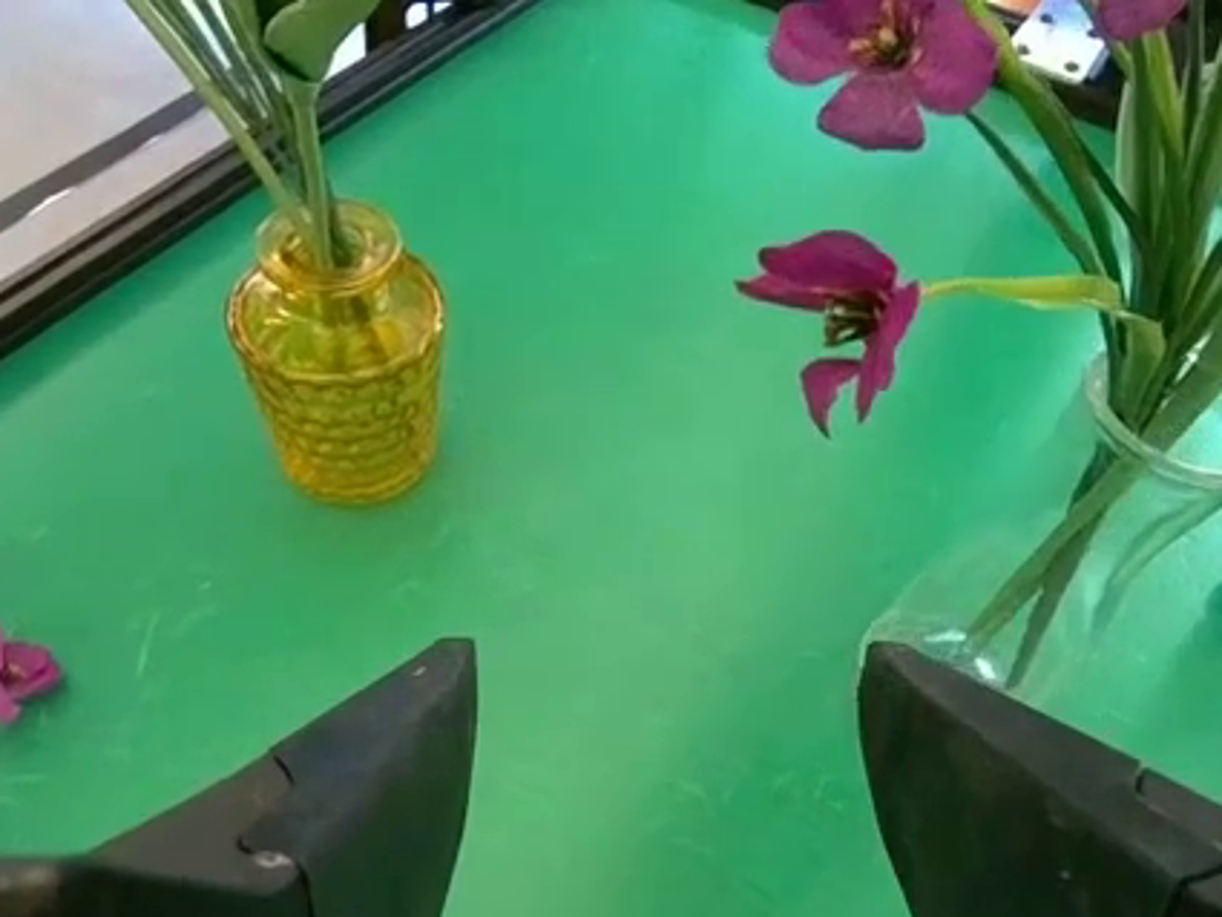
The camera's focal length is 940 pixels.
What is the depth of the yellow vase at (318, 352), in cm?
30.0
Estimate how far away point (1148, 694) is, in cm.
33.3
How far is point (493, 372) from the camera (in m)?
0.400
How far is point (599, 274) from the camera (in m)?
0.444
